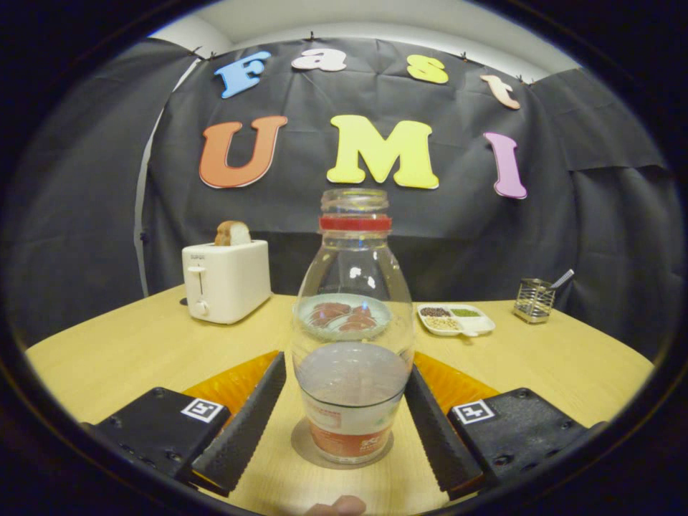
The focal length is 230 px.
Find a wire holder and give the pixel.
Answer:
[534,300]

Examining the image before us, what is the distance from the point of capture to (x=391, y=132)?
2.143 feet

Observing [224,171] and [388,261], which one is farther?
[224,171]

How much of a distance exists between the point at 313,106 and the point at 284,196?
0.40m

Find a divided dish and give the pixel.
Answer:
(456, 319)

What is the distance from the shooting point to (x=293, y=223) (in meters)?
0.66

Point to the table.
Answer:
[113,359]

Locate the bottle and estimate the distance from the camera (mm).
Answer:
[354,327], 92 mm

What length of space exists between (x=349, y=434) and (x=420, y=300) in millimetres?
626

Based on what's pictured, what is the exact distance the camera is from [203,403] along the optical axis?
2.55 inches

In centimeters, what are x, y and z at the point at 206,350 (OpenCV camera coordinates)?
(-20.6, 15.6, 28.0)

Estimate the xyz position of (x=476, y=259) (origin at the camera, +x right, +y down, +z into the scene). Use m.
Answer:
(0.427, 0.000, 0.675)

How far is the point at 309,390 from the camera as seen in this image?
3.93 inches

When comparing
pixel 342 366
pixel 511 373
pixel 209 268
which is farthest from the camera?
pixel 209 268

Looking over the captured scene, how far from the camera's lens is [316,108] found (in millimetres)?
646

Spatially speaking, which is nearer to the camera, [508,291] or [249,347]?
[249,347]

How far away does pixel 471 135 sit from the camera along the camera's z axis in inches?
25.48

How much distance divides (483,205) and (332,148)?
20.66 inches

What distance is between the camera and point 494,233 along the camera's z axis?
66.8cm

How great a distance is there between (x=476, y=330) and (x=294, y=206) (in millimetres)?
587

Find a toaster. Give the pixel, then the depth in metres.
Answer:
(226,282), 0.378 metres

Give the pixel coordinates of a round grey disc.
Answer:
[308,448]

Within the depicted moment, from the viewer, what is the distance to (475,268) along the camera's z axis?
678 millimetres
